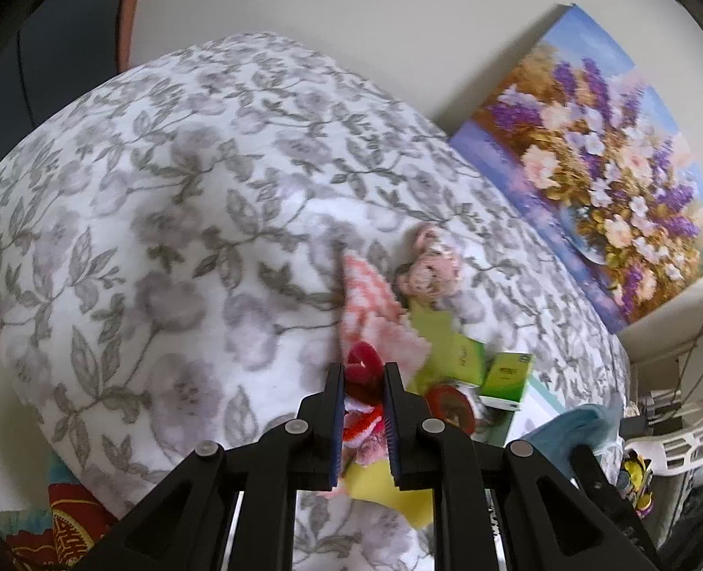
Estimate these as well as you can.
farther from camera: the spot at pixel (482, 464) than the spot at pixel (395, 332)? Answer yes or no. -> No
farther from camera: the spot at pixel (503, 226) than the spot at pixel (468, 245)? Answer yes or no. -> Yes
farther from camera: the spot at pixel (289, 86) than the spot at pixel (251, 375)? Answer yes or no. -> Yes
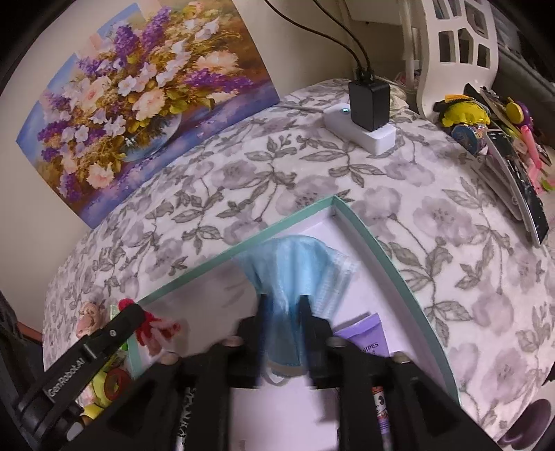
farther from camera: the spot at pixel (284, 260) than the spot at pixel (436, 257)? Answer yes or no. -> No
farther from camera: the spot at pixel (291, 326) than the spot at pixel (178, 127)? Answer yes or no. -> No
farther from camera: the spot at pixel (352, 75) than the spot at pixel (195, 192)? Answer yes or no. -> Yes
